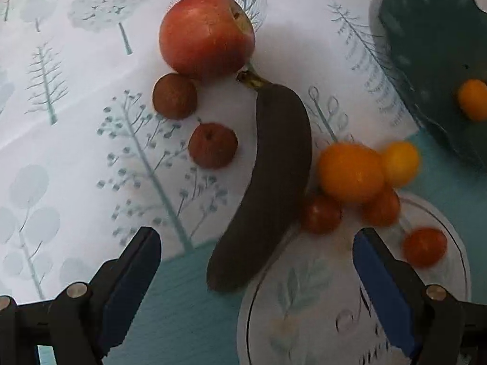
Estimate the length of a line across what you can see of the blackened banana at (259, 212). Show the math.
True span ≈ 13.1 cm
Endpoints: (248, 284), (280, 84)
Apparent span = √((280 − 248)² + (284 − 84)²) = 203 px
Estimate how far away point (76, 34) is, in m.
0.22
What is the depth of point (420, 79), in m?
0.23
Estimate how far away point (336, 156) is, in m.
0.17
